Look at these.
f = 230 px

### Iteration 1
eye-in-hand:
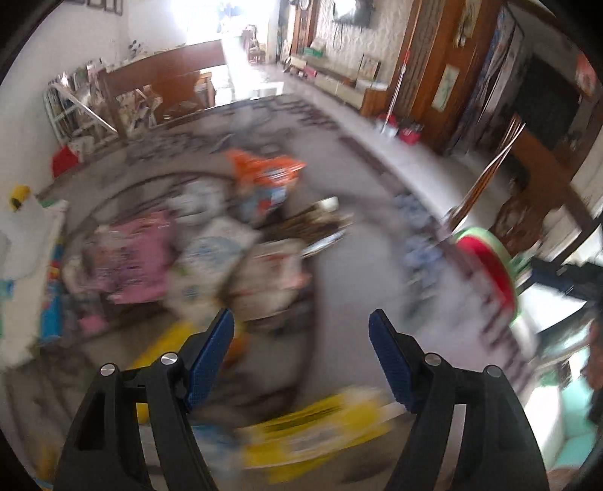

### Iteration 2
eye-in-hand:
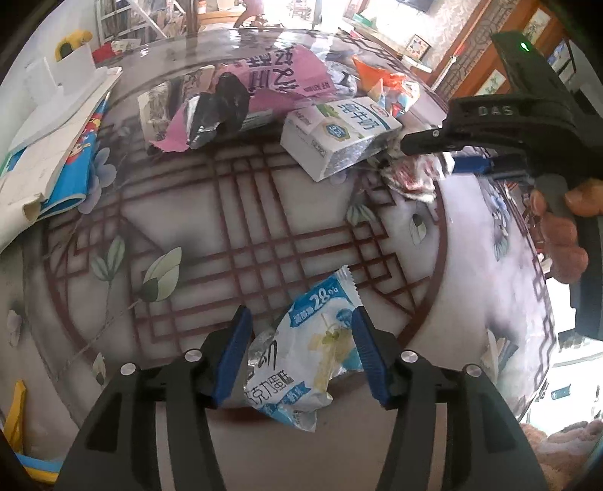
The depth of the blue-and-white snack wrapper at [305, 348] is 111 millimetres.
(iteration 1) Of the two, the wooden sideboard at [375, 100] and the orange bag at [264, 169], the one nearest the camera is the orange bag.
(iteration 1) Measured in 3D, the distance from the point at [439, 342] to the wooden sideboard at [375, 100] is 2581 millimetres.
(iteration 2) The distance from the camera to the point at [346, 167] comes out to 199 millimetres.
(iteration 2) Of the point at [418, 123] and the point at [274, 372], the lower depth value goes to the point at [274, 372].
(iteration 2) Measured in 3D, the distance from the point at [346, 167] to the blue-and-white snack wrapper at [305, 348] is 158 millimetres.
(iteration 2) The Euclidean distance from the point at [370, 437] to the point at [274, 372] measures 94 millimetres.
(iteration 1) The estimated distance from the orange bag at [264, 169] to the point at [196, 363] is 236 millimetres.
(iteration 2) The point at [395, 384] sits 65 millimetres from the camera.
